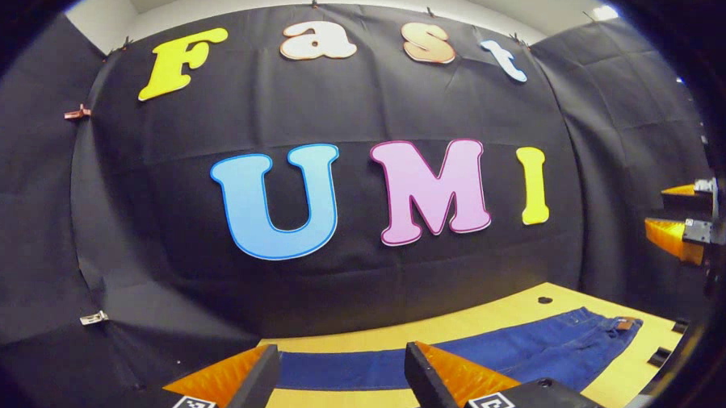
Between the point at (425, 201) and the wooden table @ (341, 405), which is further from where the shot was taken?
point at (425, 201)

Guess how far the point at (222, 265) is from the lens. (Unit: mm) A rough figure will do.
589

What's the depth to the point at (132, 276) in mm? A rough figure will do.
481

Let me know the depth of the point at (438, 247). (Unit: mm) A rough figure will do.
747

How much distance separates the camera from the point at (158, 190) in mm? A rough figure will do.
547

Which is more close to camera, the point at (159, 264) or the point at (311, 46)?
point at (159, 264)

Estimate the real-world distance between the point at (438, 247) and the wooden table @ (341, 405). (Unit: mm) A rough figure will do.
558

